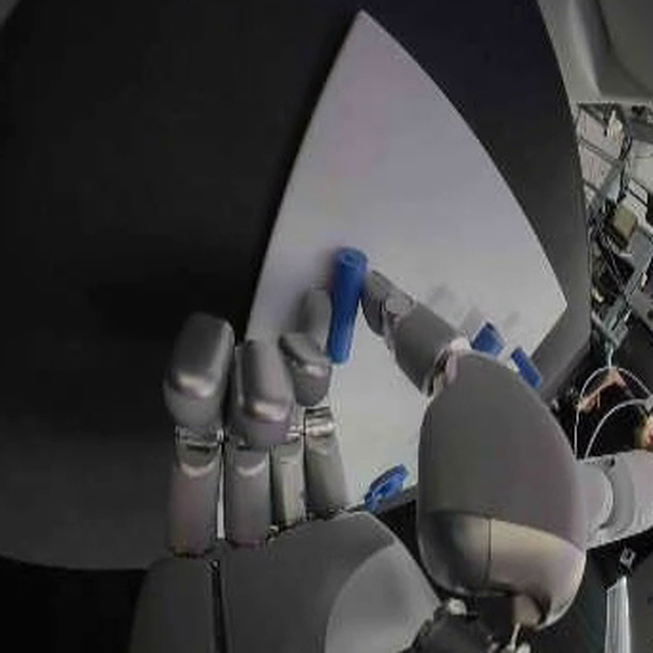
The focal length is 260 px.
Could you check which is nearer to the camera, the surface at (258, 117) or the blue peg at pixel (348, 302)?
Going with the surface at (258, 117).
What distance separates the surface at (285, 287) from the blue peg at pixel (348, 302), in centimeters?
~2.9 centimeters
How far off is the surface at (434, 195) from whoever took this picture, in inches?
4.3 inches.
